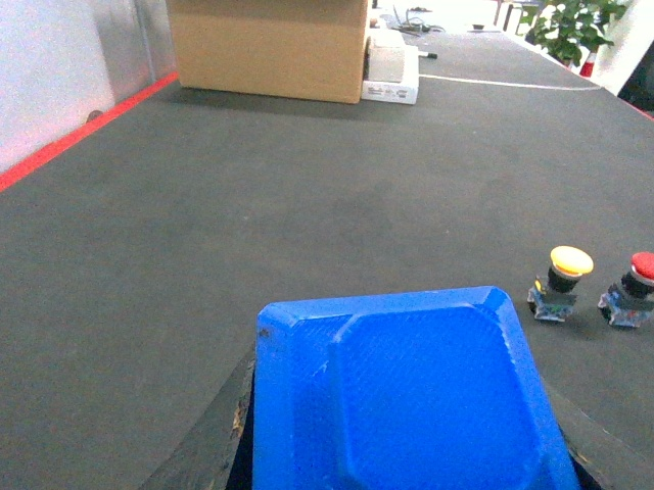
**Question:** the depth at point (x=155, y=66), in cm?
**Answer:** 108.0 cm.

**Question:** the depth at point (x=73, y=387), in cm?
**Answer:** 35.2 cm.

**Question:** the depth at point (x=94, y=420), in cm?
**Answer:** 33.0 cm.

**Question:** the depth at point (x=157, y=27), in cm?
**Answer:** 107.4 cm.

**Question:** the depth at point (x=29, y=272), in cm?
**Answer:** 46.7 cm.

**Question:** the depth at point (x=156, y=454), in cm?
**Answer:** 31.2 cm.

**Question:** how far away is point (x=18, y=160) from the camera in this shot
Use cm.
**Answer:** 69.3 cm.

